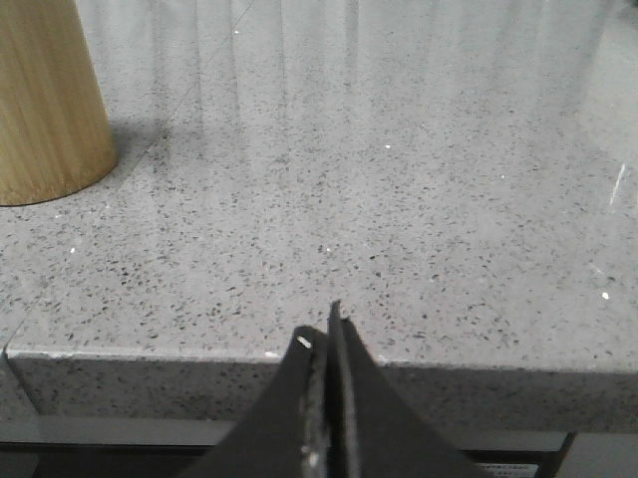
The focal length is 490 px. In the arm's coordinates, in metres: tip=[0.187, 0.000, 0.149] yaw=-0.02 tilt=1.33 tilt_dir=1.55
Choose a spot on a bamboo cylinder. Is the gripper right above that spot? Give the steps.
Bamboo cylinder: at (46, 101)
Spot straight below the gripper: (335, 464)
Error right in the image ≈ -0.130 m
Error up in the image ≈ 0.150 m
Image right, in the arm's axes = (cos(yaw), sin(yaw)) = (cos(-0.02), sin(-0.02)) = (1.000, -0.020)
Image up, in the arm's axes = (-sin(yaw), cos(yaw)) = (0.020, 1.000)
Move = error right * image right + error up * image up = -0.130 * (1.000, -0.020) + 0.150 * (0.020, 1.000) = (-0.127, 0.153) m
Target = tip + move = (0.187, 0.000) + (-0.127, 0.153) = (0.060, 0.153) m
Distance to move = sqrt((-0.127)^2 + 0.153^2) = 0.199 m
Lined up (within 0.02 m)? 0.199 >= 0.02, so no
